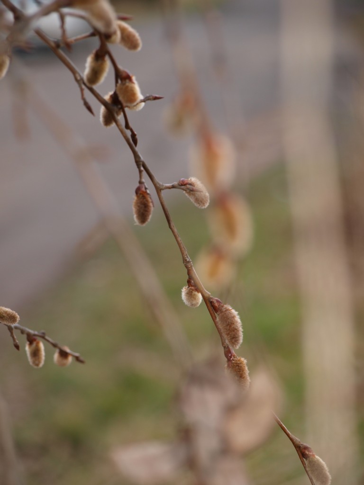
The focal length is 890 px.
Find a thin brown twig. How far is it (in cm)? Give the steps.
Pixel: (153, 179)
Edges: (37, 29), (233, 354)
Span in the image = √((233 - 37)² + (354 - 29)²) = 380 px
Physical span ≈ 14.6 cm
Distance from the camera = focal length × physical span / span in the image = 890 × 14.6 / 380 = 34.2 cm
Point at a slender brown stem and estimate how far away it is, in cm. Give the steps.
Pixel: (44, 338)
Edges: (5, 325), (84, 361)
Span in the image = √((84 - 5)² + (361 - 325)²) = 87 px
Physical span ≈ 3.8 cm
Distance from the camera = focal length × physical span / span in the image = 890 × 3.8 / 87 = 38.9 cm
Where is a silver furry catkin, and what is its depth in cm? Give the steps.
Pixel: (95, 68)
Edges: (92, 85), (96, 49)
Span in the image = √((96 - 92)² + (85 - 49)²) = 36 px
Physical span ≈ 1.4 cm
Distance from the camera = focal length × physical span / span in the image = 890 × 1.4 / 36 = 34.6 cm
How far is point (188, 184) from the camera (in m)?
0.346
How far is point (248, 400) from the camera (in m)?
0.570
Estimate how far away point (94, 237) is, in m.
0.562
